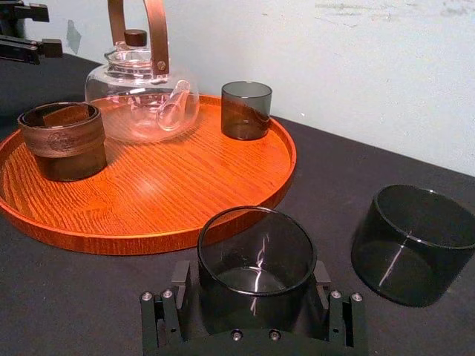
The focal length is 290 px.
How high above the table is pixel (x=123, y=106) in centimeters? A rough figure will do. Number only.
5
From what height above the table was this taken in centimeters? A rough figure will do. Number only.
18
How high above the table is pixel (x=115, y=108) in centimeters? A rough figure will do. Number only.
5
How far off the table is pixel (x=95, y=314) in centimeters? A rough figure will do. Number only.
0
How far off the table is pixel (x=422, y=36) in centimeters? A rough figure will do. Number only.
14
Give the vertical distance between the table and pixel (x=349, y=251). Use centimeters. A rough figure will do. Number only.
0
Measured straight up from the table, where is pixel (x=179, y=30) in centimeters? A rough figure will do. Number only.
10
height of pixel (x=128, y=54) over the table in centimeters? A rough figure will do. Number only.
10
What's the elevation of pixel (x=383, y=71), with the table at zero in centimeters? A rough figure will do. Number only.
9
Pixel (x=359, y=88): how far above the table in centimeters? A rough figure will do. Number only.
7
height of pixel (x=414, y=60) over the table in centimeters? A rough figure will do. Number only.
11
